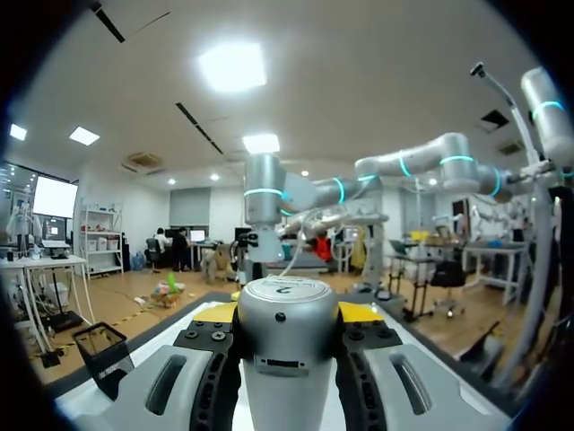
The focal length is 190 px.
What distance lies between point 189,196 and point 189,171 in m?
1.011

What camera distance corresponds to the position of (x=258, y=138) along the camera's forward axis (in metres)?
2.971

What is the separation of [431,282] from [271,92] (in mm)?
2997

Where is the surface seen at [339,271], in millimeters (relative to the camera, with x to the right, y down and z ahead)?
(1226, 1267, 4625)

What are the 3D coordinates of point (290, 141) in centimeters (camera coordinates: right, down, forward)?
(-2.0, -142.6, 316.5)

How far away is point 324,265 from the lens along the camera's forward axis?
1575 millimetres

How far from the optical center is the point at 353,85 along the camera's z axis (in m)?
1.694

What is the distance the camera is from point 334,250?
453.0 cm

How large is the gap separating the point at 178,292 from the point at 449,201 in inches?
271.83

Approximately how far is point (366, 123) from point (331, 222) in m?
1.937

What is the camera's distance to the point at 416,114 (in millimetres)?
1967

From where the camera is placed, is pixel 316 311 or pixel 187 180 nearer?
pixel 316 311

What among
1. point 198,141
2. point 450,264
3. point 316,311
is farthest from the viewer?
point 198,141

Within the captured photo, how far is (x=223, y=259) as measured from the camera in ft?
11.345

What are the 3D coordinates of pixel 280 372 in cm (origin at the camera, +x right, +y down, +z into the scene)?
(-0.5, 6.9, 6.7)

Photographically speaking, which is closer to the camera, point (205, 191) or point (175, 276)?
point (175, 276)

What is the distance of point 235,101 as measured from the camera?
6.443ft

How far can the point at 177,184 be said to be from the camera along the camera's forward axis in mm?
4584

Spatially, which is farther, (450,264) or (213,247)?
(213,247)

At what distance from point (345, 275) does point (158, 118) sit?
4740 millimetres

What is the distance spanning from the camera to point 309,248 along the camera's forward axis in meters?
4.590

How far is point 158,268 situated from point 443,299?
20.180ft

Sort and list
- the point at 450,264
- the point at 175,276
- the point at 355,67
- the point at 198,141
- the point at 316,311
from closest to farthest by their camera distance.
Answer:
the point at 316,311, the point at 355,67, the point at 450,264, the point at 198,141, the point at 175,276
